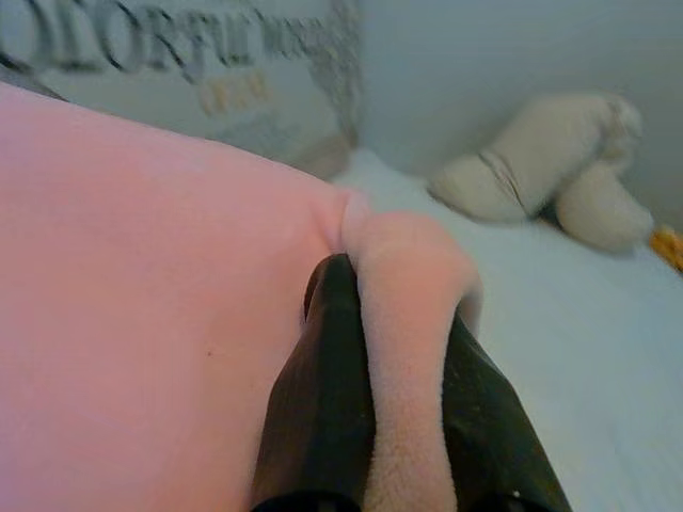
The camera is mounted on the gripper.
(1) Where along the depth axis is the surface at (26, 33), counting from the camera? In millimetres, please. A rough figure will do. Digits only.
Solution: 322
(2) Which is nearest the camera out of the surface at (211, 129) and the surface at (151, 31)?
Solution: surface at (151, 31)
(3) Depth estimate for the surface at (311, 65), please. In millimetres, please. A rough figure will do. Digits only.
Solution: 794
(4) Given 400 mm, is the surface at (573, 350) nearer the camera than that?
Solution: No
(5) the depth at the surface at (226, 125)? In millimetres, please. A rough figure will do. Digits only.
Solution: 580
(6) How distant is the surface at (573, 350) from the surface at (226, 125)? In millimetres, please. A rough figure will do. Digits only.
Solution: 569
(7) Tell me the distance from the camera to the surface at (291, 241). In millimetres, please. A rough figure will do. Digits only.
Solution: 111
